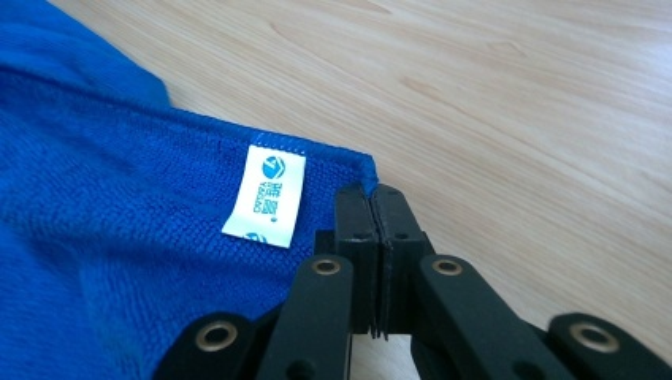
Which one is more distant from the lens: the point at column 122, row 157 or the point at column 94, row 336?
The point at column 122, row 157.

Q: distance between the point at column 262, row 144 and the point at column 122, row 157? No need to be exact. Write numbers in words.
Six centimetres.

distance from camera to the point at column 133, row 311? No need to be exact. Write numbers in words.
Nine centimetres.

What's the z-distance of the point at column 463, row 295 from the camera? No need to be exact. Write numbers in words.
Six centimetres.

What depth does the camera see the point at column 262, row 144 at? No need to be exact. Write numbers in words.
Fourteen centimetres.

Let me know the depth of the point at column 267, row 34. No need to be exact. Write numbers in words.
Twenty-one centimetres.

Q: distance between the point at column 637, row 276 and the point at column 94, row 336? No need to be exact. Write numbers in words.
Eighteen centimetres.

So is the point at column 637, row 276 further from the camera than 30 centimetres, would you say?
Nope.

